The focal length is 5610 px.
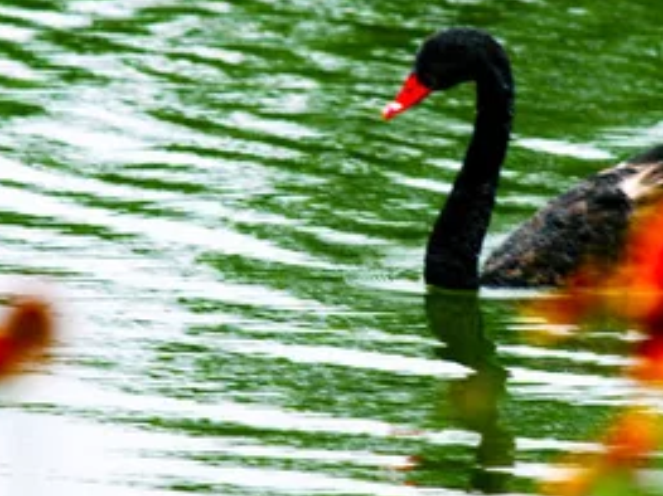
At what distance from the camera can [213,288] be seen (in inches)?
758

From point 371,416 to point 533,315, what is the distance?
341cm

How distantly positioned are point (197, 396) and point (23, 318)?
375 inches

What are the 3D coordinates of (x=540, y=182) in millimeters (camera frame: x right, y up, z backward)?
(875, 274, -23456)

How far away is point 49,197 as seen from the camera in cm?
2151

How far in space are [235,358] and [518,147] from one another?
702 cm

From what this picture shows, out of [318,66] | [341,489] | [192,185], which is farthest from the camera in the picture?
[318,66]

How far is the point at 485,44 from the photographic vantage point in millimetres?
20896

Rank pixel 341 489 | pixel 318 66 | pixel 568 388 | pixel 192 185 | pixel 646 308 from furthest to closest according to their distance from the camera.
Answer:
pixel 318 66, pixel 192 185, pixel 568 388, pixel 341 489, pixel 646 308

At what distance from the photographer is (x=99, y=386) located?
16721 millimetres

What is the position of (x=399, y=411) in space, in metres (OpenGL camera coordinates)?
(0.20, -0.49, -16.66)

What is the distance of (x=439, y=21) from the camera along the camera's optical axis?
2815cm

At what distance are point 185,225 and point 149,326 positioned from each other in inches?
105

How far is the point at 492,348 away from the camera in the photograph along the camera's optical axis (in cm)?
1871

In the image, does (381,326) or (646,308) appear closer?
(646,308)

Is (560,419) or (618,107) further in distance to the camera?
(618,107)

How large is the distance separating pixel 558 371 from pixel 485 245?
4.21m

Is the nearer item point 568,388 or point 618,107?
point 568,388

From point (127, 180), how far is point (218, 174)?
0.43 metres

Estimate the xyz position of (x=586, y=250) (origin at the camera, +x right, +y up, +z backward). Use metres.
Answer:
(0.90, -0.01, -19.83)

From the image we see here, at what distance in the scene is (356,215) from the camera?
71.3ft

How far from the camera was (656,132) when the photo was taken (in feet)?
79.8

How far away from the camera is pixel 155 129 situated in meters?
23.8
